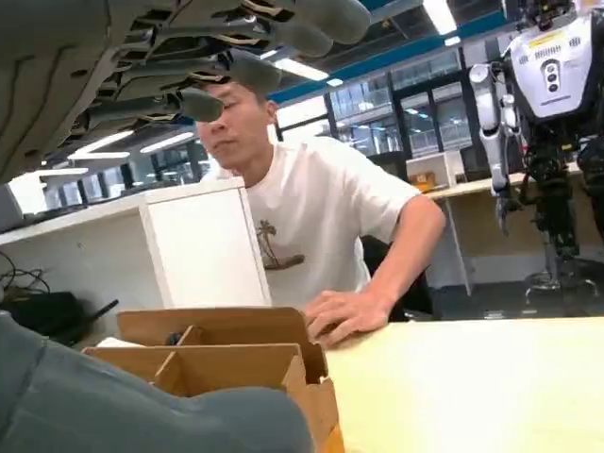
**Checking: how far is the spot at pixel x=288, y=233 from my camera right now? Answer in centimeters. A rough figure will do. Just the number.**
80

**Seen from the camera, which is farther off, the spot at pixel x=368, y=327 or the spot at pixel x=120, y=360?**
spot at pixel x=368, y=327

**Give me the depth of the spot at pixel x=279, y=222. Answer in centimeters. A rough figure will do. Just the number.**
80

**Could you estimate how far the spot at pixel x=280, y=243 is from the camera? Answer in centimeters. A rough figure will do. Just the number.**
81

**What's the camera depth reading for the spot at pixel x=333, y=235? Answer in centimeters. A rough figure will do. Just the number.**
80

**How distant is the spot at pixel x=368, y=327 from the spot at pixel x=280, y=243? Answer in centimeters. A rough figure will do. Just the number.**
30

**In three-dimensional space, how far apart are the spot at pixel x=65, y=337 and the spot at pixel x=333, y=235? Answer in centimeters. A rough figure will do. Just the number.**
53

